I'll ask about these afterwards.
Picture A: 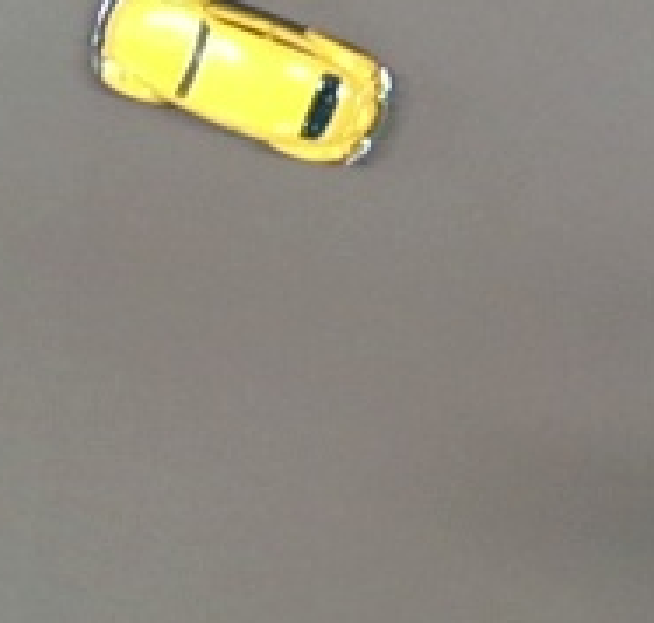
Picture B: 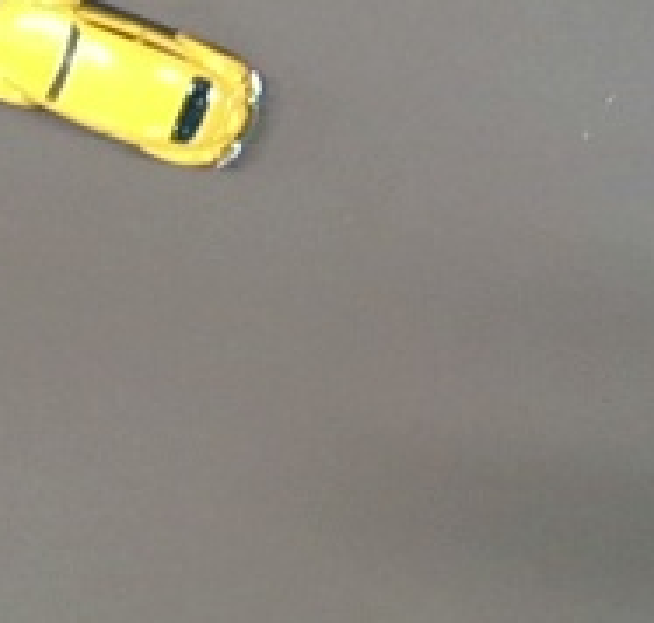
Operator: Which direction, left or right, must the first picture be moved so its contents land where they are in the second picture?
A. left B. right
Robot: A. left
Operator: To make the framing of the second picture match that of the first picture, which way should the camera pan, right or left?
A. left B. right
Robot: A. left
